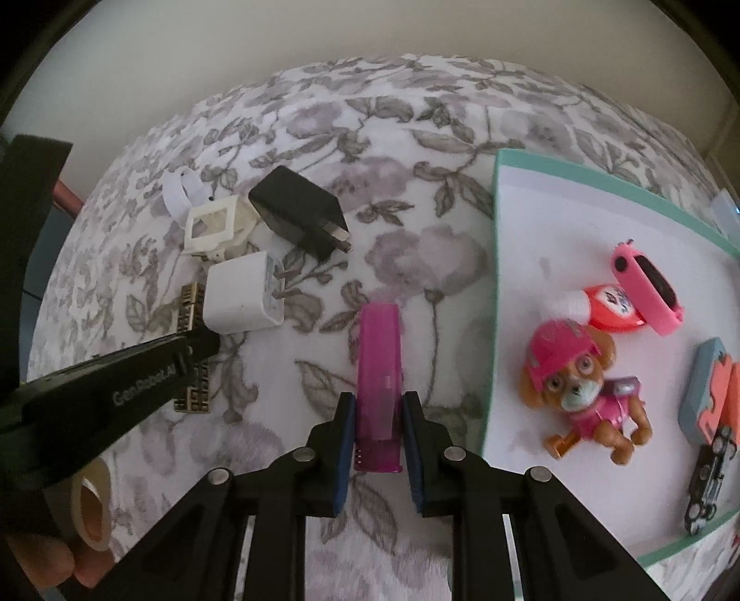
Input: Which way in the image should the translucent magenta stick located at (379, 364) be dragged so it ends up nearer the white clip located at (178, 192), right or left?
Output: Left.
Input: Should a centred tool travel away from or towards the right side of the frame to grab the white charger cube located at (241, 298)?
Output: Away from.
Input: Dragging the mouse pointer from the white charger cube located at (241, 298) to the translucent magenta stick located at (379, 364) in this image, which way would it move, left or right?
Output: Right.
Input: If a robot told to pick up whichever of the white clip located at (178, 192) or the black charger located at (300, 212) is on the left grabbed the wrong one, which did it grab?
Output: The black charger.
